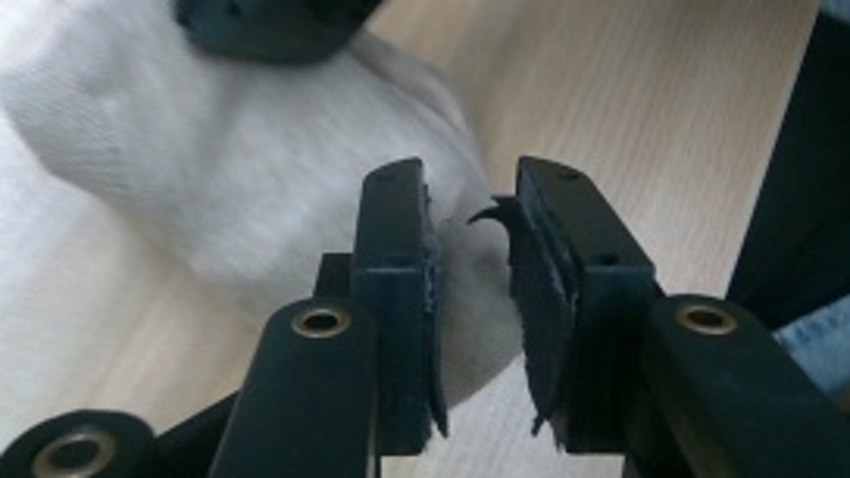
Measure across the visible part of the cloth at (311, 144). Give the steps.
Physical size ≈ 5.3 cm
Edge pixels: (209, 283), (385, 44)
Apparent size = √((385 − 209)² + (283 − 44)²) = 297 px
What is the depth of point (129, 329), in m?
0.13
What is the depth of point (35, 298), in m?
0.13
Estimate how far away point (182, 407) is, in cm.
12.9
